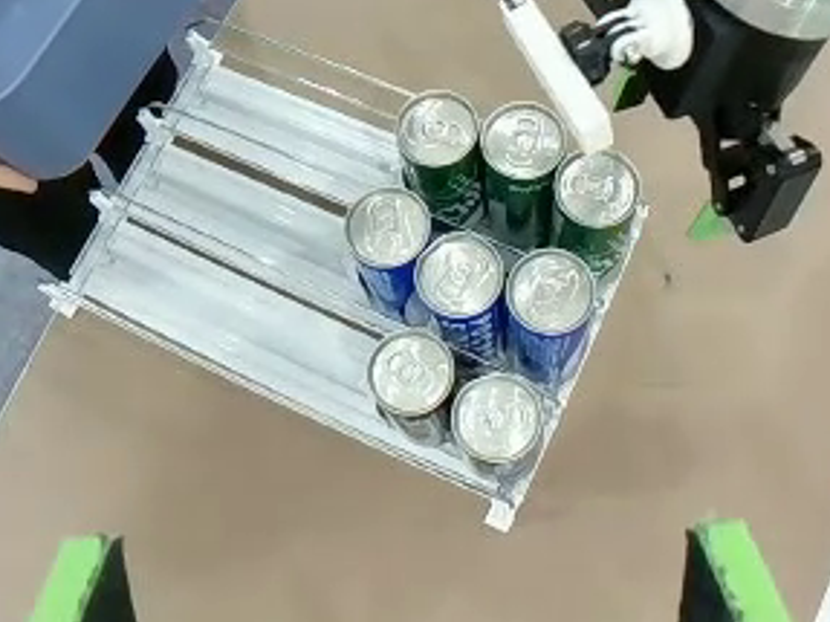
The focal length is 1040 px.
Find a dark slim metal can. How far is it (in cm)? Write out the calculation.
Location: (441, 131)
Edges: (402, 163), (479, 157)
Apparent size = √((479 - 402)² + (163 - 157)²) = 77 px
Physical size ≈ 4.7 cm
Distance = focal length · physical size / apparent size = 1040 · 4.7 / 77 = 63.5 cm
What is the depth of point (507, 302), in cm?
59.7
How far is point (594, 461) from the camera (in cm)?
69.2
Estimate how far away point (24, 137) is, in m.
0.529
